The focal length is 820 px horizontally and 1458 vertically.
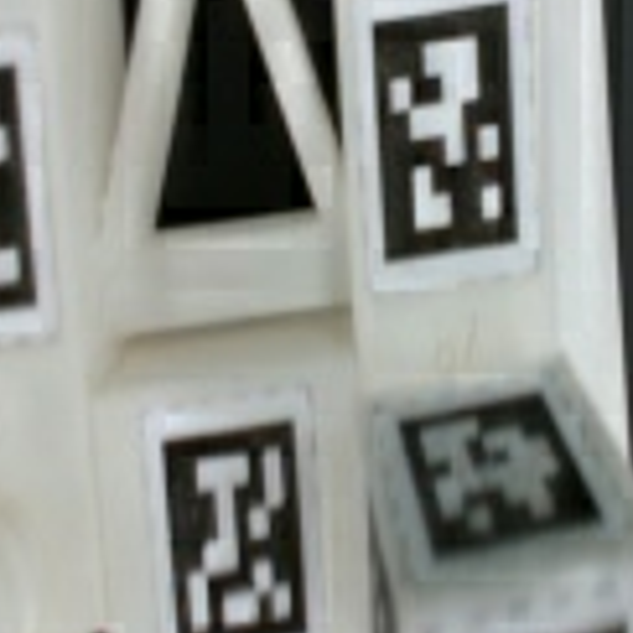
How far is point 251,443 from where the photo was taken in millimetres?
128

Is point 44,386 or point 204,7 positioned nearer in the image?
point 44,386

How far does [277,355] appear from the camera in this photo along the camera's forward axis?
128mm

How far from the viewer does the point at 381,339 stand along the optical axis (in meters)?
0.123

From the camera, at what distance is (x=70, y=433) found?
0.425ft

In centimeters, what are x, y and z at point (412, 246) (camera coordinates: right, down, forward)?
(1.4, -0.6, 12.2)

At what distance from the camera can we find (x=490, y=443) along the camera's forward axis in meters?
0.102

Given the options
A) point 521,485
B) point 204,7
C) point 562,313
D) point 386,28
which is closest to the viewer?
point 521,485

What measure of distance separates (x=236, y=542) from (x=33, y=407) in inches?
1.25

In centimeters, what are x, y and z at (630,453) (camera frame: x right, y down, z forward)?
(8.6, 2.2, 21.8)

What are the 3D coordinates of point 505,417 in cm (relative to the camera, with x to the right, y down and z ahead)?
(2.5, 0.8, 10.5)

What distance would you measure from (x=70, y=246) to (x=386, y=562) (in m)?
0.060

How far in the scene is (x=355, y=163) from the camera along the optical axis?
12.1 centimetres

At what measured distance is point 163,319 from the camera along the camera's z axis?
0.135 meters

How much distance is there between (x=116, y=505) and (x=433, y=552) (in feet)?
0.194

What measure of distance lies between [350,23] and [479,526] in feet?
0.159

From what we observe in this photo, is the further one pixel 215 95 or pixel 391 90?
pixel 215 95

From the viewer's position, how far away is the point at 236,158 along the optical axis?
22.1cm

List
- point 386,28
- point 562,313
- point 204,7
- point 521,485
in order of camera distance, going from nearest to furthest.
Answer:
point 521,485
point 386,28
point 562,313
point 204,7

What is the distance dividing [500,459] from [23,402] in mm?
72

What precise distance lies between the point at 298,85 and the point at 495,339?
1.49 inches

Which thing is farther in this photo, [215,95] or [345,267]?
[215,95]

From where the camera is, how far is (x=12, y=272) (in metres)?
0.128
